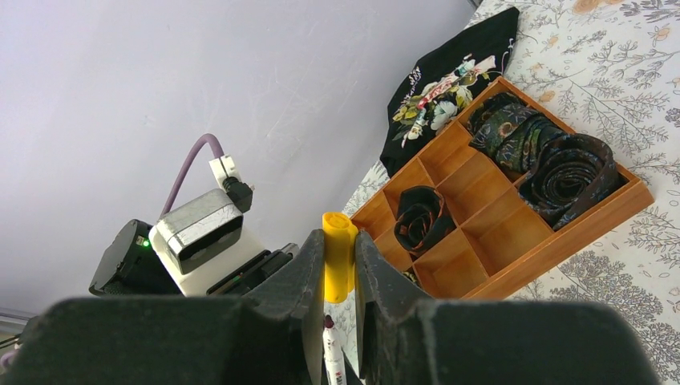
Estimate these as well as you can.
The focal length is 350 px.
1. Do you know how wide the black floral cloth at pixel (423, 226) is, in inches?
Something like 3.6in.
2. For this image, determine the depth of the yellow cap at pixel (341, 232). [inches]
The depth is 5.5in.
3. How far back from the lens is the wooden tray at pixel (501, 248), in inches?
The camera is 17.5in from the wooden tray at pixel (501, 248).
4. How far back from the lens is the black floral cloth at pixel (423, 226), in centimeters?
49.9cm, roughly.
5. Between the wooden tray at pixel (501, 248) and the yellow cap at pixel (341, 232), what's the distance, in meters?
Straight line: 0.370m.
